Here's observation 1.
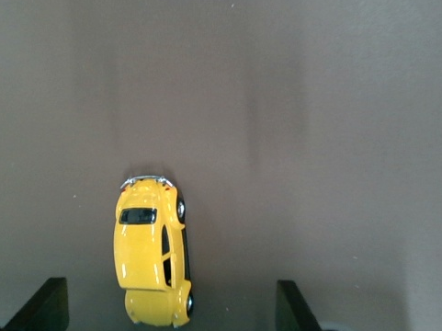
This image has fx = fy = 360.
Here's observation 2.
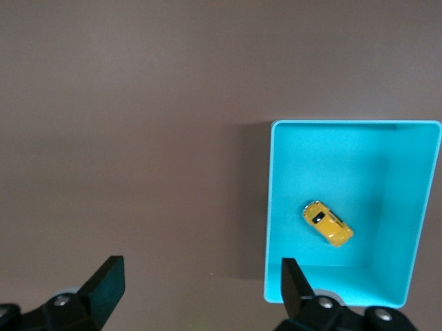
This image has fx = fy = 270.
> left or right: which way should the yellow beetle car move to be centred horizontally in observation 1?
Right.
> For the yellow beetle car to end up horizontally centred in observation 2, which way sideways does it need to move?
Left.
